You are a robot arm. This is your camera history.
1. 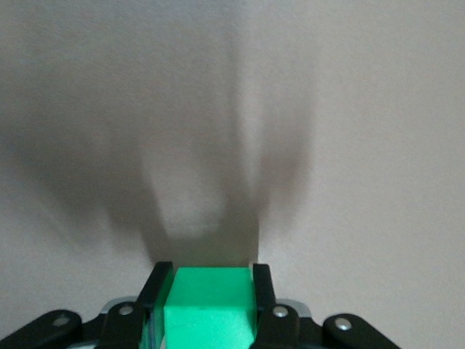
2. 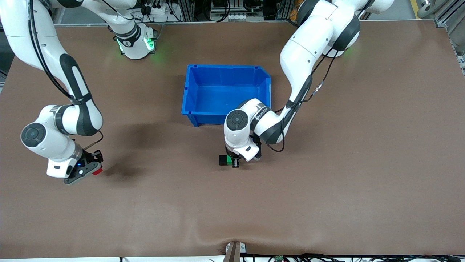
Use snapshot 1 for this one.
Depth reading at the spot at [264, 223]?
Roughly 168 millimetres.
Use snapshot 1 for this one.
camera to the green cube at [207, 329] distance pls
Roughly 133 millimetres.
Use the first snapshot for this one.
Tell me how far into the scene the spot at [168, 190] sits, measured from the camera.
Roughly 159 millimetres.
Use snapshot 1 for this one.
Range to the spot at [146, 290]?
Roughly 135 millimetres.
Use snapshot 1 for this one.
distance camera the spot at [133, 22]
Roughly 139 millimetres.
